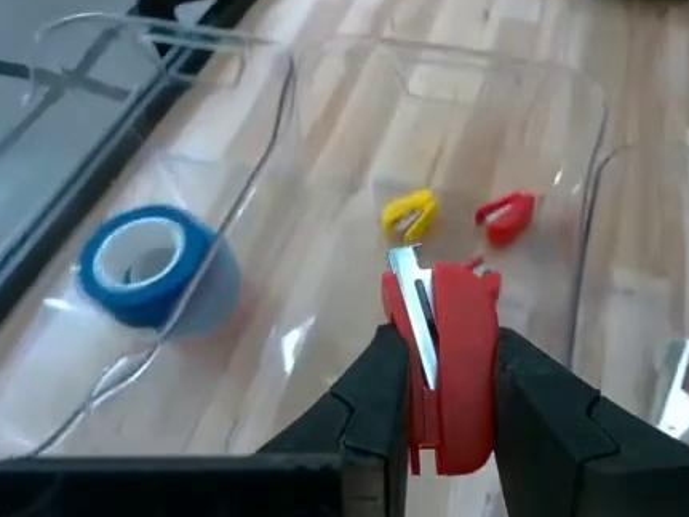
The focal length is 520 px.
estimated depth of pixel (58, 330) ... 34.8 cm
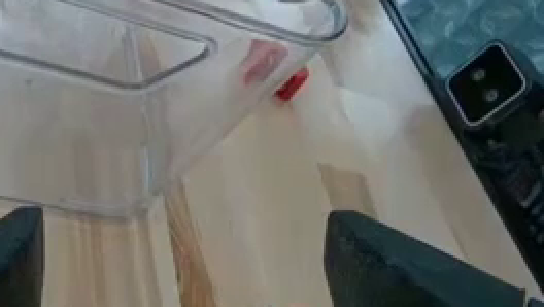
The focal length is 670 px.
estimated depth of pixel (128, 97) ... 20.4 cm
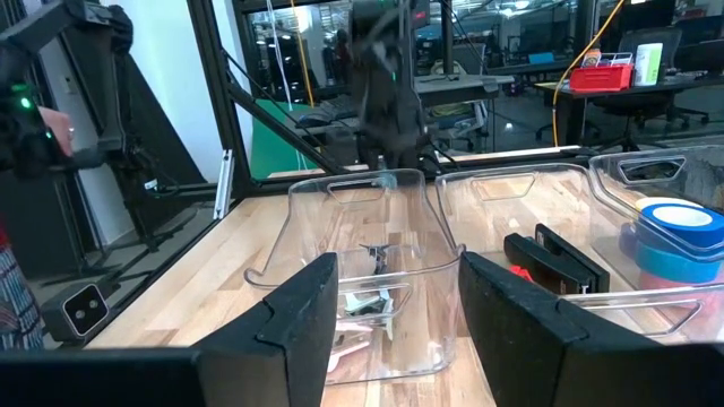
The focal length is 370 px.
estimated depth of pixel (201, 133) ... 326.7 cm
